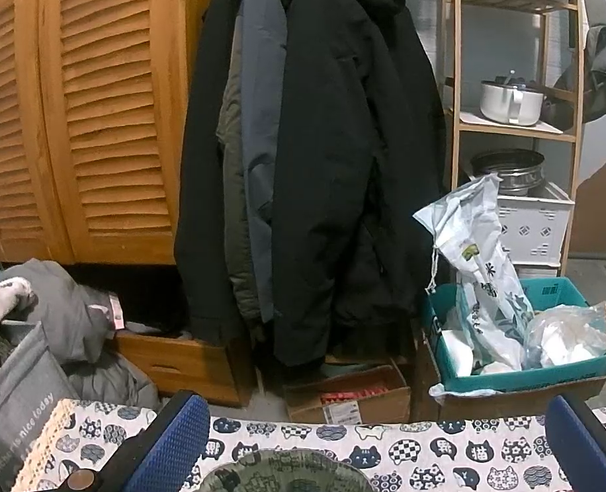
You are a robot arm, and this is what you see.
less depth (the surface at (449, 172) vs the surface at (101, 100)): surface at (101, 100)
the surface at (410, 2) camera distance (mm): 948
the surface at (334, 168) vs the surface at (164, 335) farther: surface at (164, 335)
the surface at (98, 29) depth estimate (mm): 656
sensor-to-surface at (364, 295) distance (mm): 770
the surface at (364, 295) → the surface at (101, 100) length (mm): 667
